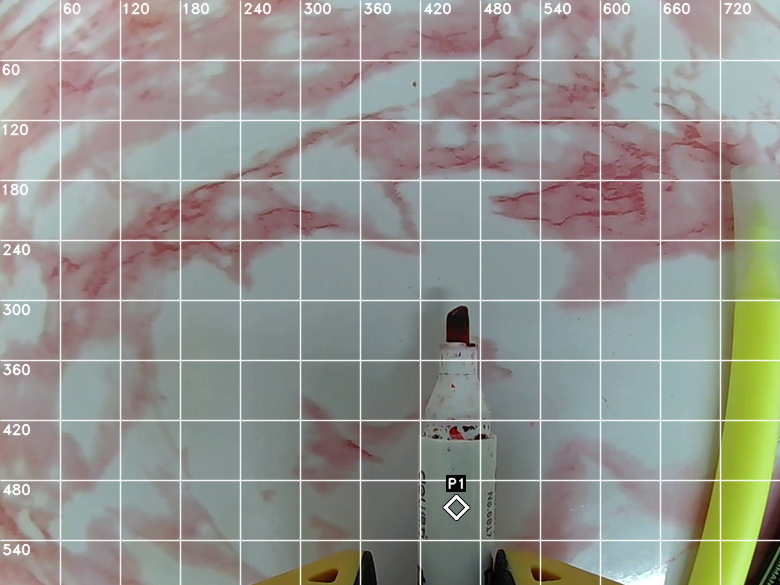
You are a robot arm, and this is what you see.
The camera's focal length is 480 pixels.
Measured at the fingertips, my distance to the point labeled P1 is 1.9 cm.
